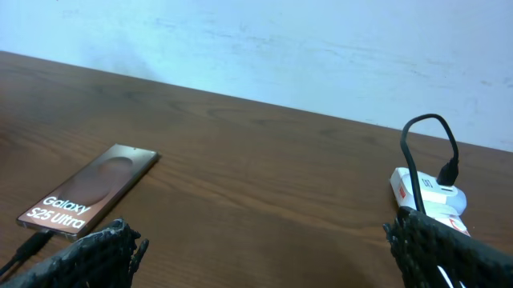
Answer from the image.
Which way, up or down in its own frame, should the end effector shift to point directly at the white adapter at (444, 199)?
down
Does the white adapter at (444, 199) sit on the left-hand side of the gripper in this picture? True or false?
false
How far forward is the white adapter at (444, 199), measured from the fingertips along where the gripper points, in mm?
169
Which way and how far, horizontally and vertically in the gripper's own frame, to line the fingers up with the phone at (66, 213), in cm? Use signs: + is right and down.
-20.6, 11.6
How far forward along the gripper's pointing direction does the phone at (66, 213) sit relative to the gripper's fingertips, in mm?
151
